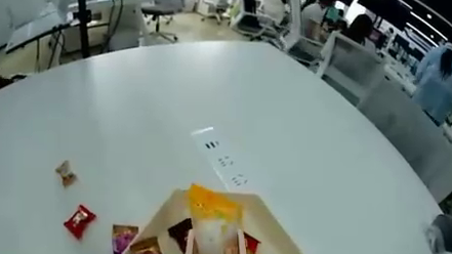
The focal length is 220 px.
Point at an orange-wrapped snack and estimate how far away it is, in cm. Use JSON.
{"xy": [216, 214], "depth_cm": 14.1}
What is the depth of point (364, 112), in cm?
68.1
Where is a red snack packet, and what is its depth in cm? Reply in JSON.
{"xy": [84, 216], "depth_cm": 24.4}
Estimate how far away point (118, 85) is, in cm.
46.0
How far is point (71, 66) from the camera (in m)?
0.496
